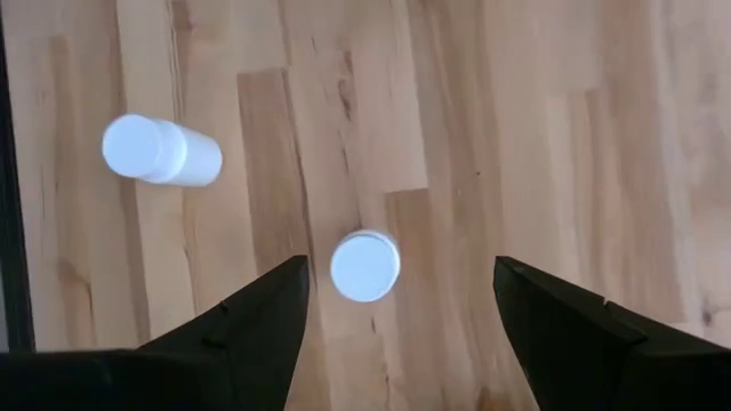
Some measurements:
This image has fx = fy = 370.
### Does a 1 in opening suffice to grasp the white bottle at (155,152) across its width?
no

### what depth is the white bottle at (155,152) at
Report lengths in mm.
That's 203 mm.

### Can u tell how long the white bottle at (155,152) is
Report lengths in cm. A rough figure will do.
Looks like 7 cm.

